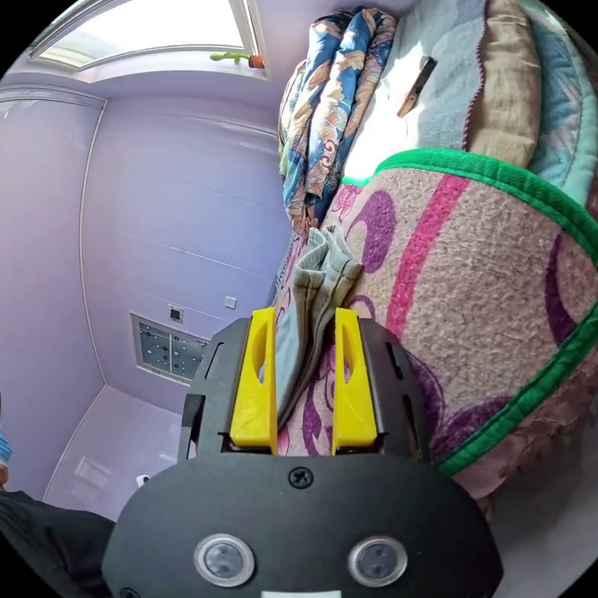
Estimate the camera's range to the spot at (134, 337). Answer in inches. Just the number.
85.1
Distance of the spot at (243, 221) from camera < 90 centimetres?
no
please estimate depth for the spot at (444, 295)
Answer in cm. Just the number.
10.3
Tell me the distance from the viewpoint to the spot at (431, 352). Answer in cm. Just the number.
10.6
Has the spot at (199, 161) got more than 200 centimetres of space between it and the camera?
no
